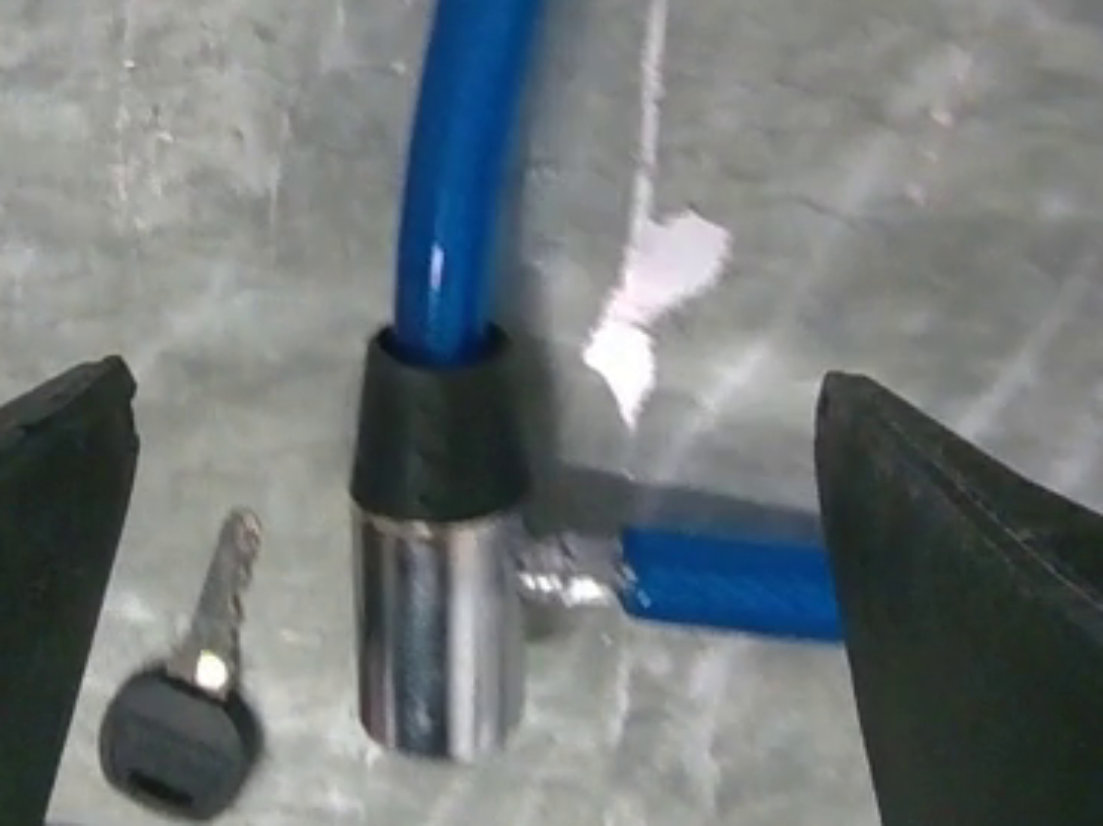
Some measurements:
> For the key near (177, 724) to come early in a sideways sweep across the picture, which side should the sweep start on, right or left?
Left
> Which way, right or left, would the chrome cylinder near (436, 563) travel in the picture if someone kicked it straight away from the key near (177, 724)?
Right
> Reading the picture as a north-up map, is the chrome cylinder near (436, 563) further south than the key near (177, 724)?
No
